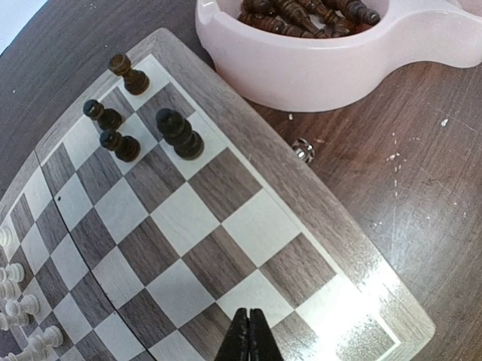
the dark pawn at column 176, row 129 distance from lens = 11 centimeters
viewer distance to the checkered board at column 143, row 253 = 13 centimeters
Euclidean distance the checkered board at column 143, row 253 to the pink double bowl at column 283, row 73 = 13 centimeters
depth reading for the pink double bowl at column 283, row 73 = 13 centimeters
